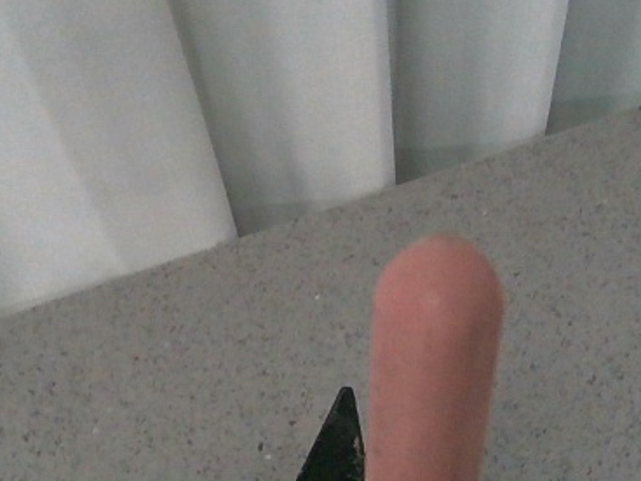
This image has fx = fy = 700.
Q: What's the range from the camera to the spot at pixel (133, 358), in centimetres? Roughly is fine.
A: 37 cm.
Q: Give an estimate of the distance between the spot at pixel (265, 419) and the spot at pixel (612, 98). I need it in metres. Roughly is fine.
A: 0.35 m.
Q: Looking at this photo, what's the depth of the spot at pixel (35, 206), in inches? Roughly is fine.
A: 14 in.
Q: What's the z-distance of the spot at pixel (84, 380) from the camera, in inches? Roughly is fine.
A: 14 in.
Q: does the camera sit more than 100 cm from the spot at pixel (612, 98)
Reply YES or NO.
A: NO.
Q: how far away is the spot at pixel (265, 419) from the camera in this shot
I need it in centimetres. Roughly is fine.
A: 34 cm.
